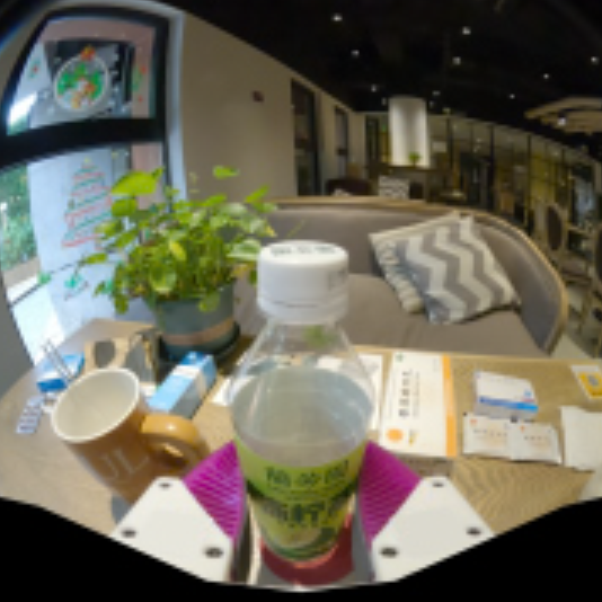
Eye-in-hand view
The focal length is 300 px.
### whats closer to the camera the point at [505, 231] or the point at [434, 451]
The point at [434, 451].

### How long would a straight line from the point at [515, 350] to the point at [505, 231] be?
0.572 meters.

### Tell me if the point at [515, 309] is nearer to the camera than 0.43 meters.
No.

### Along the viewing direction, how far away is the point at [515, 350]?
0.761 meters.

